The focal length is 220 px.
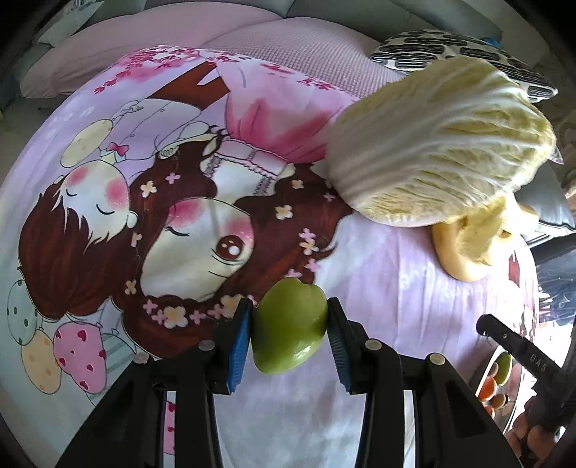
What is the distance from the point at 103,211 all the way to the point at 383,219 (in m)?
0.222

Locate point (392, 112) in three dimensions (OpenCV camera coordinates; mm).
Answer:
(58, -74, 94)

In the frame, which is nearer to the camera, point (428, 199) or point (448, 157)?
point (448, 157)

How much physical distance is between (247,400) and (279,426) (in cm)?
3.2

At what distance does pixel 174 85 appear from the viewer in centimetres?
18.0

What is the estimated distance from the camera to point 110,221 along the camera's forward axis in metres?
0.130

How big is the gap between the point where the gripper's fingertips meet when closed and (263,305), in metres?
0.033

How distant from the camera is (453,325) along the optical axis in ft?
0.578

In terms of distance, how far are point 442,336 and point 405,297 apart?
0.072 metres

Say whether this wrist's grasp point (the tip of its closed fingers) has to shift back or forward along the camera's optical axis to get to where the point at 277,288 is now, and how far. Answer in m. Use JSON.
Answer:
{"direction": "back", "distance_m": 0.027}

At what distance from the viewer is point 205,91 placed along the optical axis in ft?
0.612

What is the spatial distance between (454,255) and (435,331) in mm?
77

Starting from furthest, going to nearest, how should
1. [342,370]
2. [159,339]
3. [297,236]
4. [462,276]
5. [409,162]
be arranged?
[462,276] > [297,236] > [159,339] > [409,162] > [342,370]

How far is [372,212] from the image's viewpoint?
158 mm

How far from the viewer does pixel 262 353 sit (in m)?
0.093

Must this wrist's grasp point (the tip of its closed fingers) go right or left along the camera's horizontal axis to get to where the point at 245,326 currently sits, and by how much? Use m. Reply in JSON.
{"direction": "left", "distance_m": 0.018}

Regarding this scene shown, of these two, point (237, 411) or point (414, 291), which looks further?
point (414, 291)

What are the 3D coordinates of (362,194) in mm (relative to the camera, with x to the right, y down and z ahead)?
(53, -37, 144)

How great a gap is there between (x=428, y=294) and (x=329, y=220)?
0.121 metres

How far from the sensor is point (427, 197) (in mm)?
110

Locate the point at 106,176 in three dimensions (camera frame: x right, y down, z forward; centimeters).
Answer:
(-15.0, -5.9, 13.0)

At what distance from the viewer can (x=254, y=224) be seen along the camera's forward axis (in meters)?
0.159

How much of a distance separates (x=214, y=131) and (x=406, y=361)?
210mm

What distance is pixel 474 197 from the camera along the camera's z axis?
0.089 metres

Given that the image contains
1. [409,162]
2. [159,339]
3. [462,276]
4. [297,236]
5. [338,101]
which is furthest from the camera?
[338,101]

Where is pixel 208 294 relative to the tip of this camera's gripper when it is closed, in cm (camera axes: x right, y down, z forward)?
(-5.3, -0.3, 0.9)

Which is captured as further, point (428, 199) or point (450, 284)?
point (450, 284)
